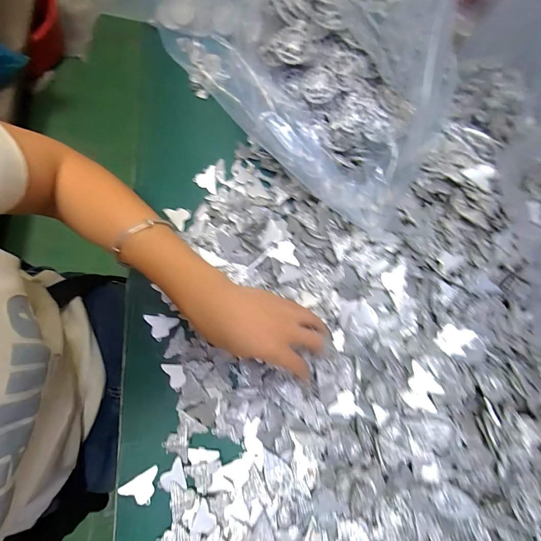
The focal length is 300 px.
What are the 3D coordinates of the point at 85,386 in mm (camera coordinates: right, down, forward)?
(-219, 137, 357)

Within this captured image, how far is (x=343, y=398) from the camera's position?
1.054ft

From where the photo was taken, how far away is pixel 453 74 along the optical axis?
0.40m

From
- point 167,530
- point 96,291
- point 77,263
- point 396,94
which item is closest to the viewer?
point 167,530

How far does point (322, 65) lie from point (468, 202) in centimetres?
23.2

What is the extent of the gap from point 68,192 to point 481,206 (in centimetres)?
44.0

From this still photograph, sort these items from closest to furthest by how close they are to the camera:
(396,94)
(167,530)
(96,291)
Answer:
(167,530), (396,94), (96,291)

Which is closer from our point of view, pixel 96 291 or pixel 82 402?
pixel 82 402

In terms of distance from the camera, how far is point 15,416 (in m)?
0.20

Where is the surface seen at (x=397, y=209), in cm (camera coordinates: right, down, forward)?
(15.2, -7.3, 36.2)

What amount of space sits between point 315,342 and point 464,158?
12.13 inches

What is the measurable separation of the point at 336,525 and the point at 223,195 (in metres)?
0.38

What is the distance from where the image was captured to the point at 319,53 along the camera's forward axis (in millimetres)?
310

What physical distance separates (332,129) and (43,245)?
1.394 feet

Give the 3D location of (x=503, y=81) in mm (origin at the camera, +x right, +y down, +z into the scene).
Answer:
(315, -256, 409)

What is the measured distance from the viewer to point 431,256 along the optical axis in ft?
1.12

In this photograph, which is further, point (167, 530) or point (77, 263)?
point (77, 263)

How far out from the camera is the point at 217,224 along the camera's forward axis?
1.192 feet

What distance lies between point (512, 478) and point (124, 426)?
0.40 meters

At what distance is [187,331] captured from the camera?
0.34 metres

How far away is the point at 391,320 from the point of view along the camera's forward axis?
1.092 feet

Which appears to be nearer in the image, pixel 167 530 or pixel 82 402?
pixel 167 530

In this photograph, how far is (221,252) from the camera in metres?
0.35
